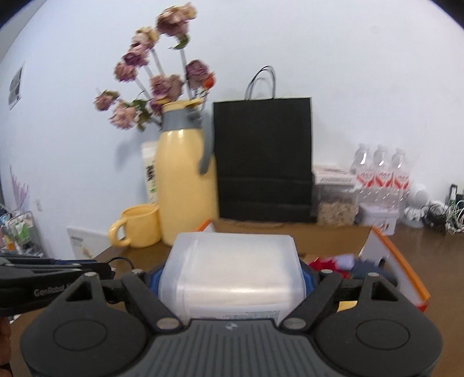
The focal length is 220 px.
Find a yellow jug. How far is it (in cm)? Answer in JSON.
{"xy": [184, 161], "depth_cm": 40.9}
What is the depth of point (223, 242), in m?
0.127
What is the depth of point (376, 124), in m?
0.490
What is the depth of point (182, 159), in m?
0.408
